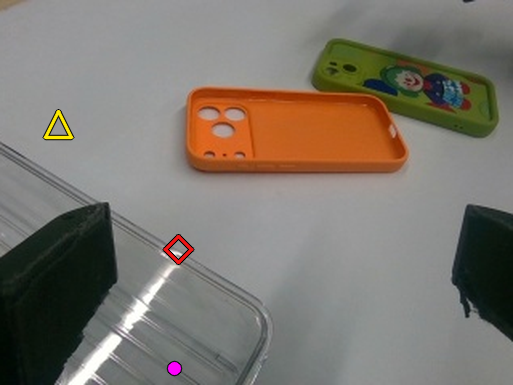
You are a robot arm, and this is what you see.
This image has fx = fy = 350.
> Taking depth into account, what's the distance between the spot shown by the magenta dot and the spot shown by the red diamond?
59 millimetres
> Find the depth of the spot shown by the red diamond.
186 millimetres
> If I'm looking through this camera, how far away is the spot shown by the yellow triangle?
237 millimetres
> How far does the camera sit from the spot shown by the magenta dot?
150 millimetres
